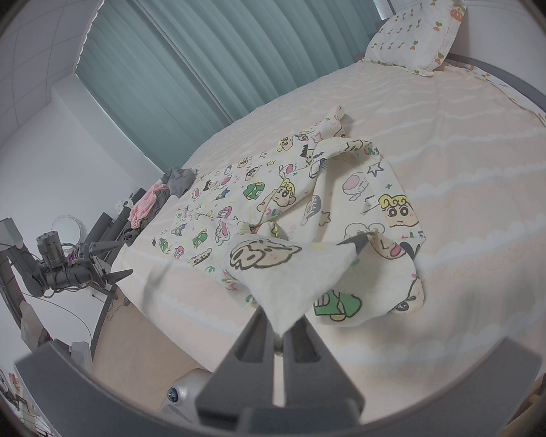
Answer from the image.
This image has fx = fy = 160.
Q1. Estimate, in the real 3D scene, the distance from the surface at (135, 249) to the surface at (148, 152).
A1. Measured in 3D, the distance from the surface at (135, 249) to the surface at (148, 152) is 2229 mm.

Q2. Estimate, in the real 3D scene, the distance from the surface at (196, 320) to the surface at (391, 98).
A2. Measured in 3D, the distance from the surface at (196, 320) to the surface at (391, 98) is 592 mm.

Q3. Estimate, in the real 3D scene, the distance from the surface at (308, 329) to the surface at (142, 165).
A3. Measured in 3D, the distance from the surface at (308, 329) to the surface at (142, 165) is 2962 mm.

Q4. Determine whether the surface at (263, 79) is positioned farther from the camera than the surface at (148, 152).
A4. No.

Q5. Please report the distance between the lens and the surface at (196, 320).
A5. The estimated depth of the surface at (196, 320) from the camera is 206 mm.

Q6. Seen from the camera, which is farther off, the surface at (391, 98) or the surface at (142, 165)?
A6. Out of the surface at (391, 98) and the surface at (142, 165), the one further from the camera is the surface at (142, 165).

